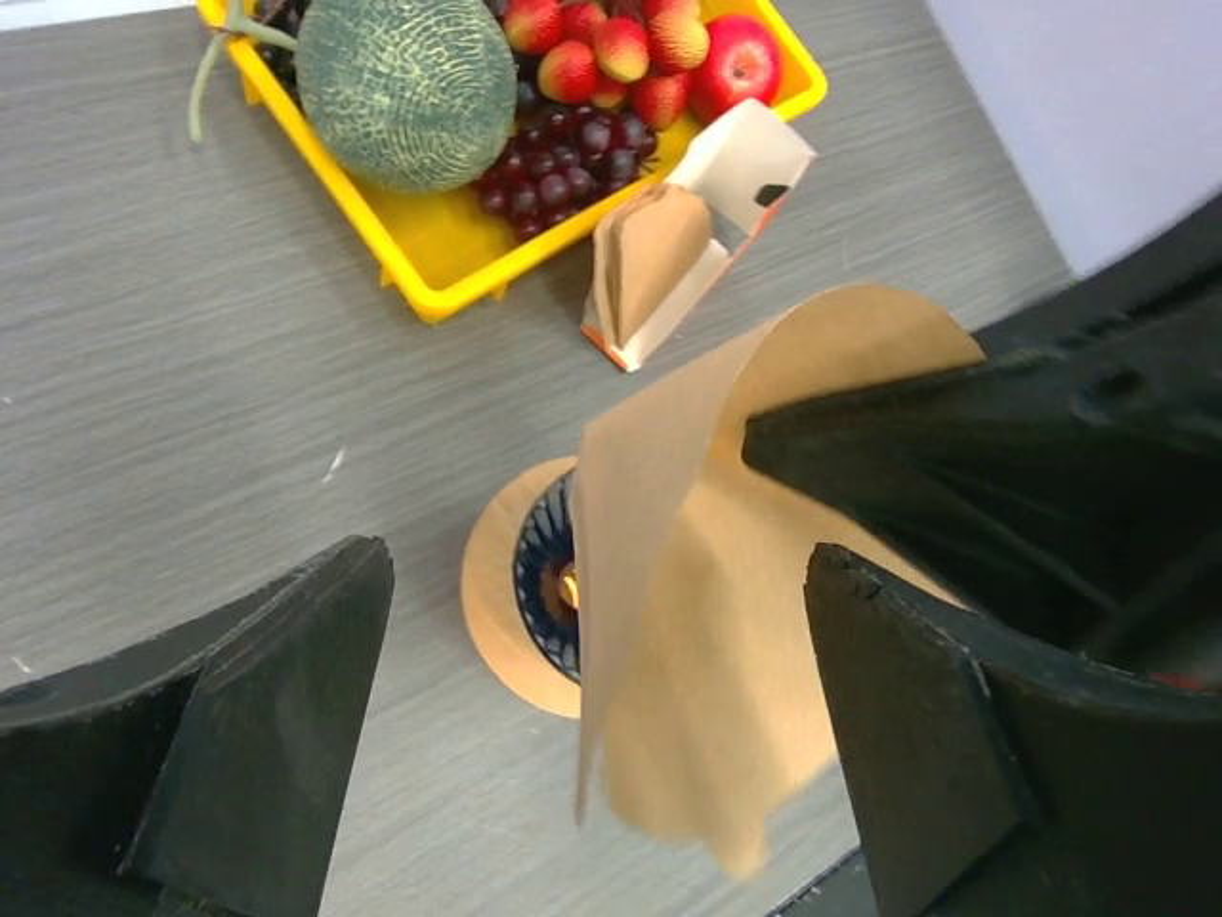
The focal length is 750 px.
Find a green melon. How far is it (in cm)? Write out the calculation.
Position in the image: (405, 81)
Edges: (300, 96), (514, 96)
Size in pixels = 514 - 300 = 214 px
Physical size ≈ 11.5 cm
Distance = focal length · physical size / size in pixels = 750 · 11.5 / 214 = 40.3 cm
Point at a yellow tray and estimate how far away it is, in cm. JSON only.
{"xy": [447, 256], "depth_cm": 50.8}
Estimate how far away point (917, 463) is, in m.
0.15
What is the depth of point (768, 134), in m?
0.47
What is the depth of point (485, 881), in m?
0.43
